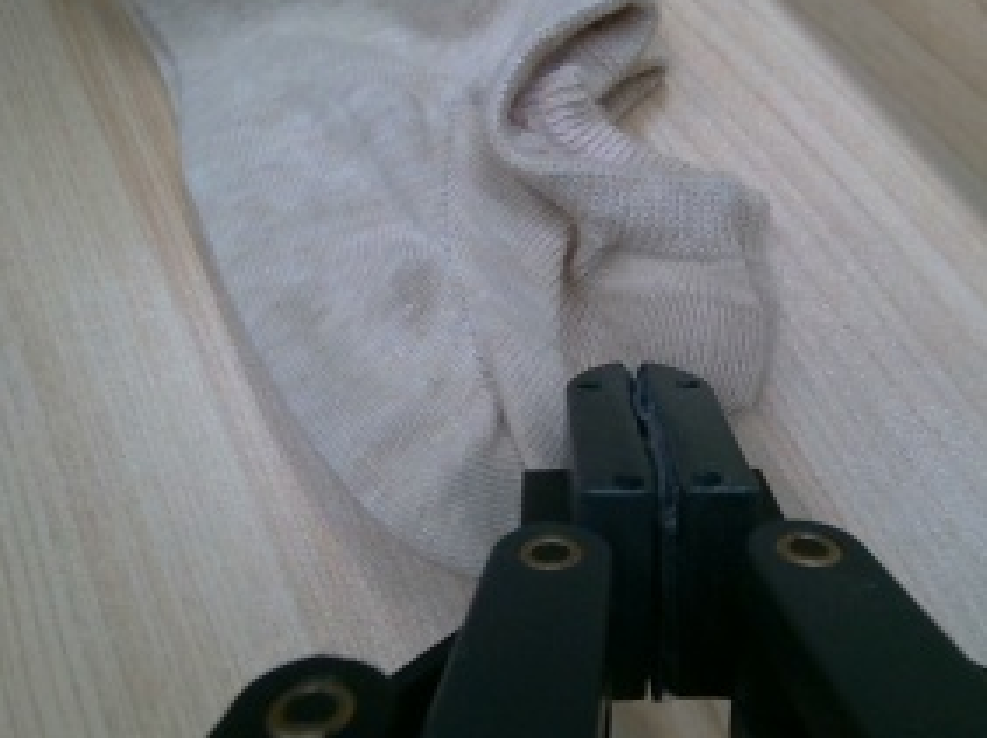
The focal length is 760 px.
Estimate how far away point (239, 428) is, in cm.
12.3
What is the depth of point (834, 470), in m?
0.113
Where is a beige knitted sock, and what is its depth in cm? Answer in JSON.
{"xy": [467, 250], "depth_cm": 11.5}
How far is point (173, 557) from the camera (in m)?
0.117
